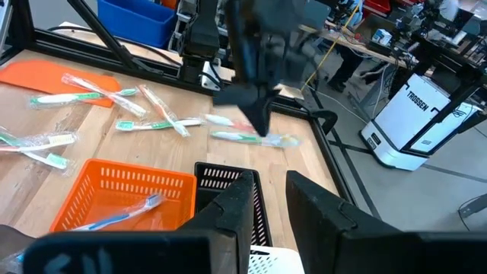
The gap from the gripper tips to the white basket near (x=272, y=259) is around 22.8 centimetres.
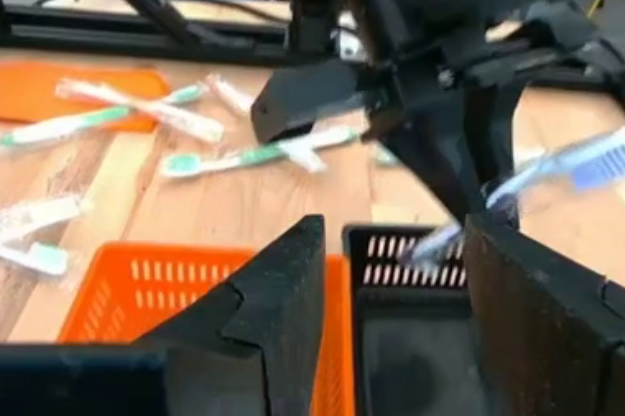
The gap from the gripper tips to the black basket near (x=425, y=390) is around 25.4 centimetres.
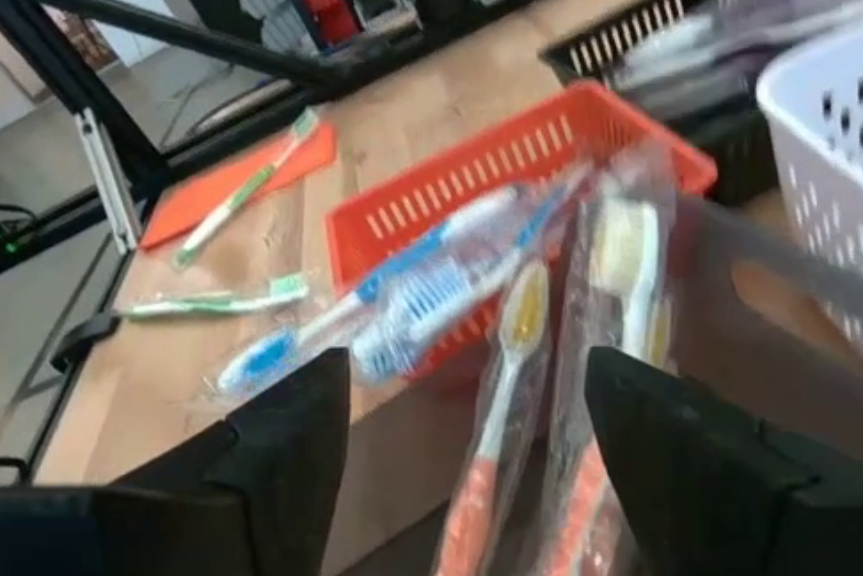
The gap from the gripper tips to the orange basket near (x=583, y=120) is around 21.9 centimetres.
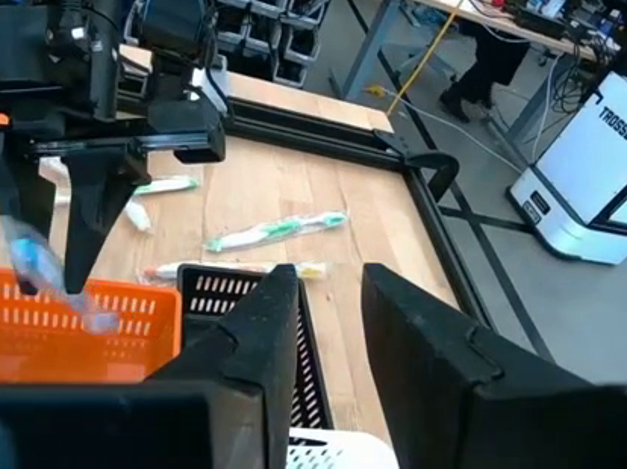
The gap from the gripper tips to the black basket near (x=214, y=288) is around 32.5 centimetres.
